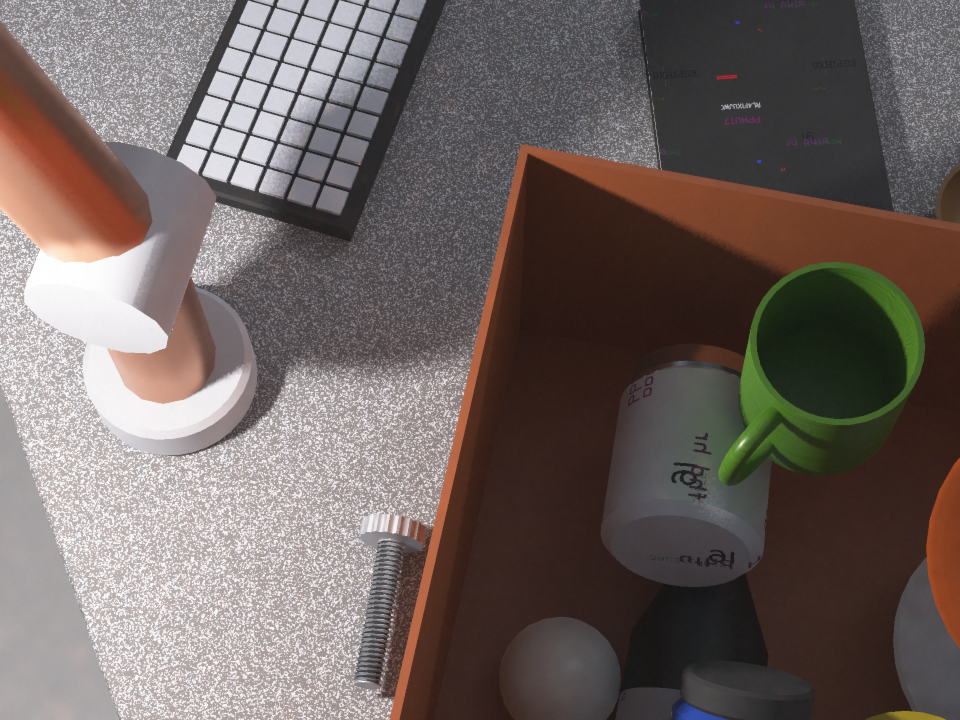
Prompt: What's the depth of the jar near (679, 470) in this frame?
(1) 0.422 metres
(2) 1.975 metres
(3) 0.913 metres
Response: 3

Prompt: What's the depth of pixel (603, 399) in this frame?
(1) 1.799 metres
(2) 0.392 metres
(3) 0.652 metres
(4) 1.083 metres
Response: 4

Prompt: What's the depth of the ball near (560, 672) in this frame?
(1) 0.950 metres
(2) 0.443 metres
(3) 2.040 metres
Response: 1

Prompt: What's the depth of the mug near (825, 369) in this frame?
(1) 1.860 metres
(2) 3.683 metres
(3) 0.939 metres
(4) 7.293 metres
Response: 3

Prompt: What's the depth of the bolt near (383, 587) in this frame?
(1) 1.014 metres
(2) 1.761 metres
Response: 1

Prompt: What's the depth of pixel (217, 159) in this frame?
(1) 1.132 metres
(2) 0.671 metres
Response: 1

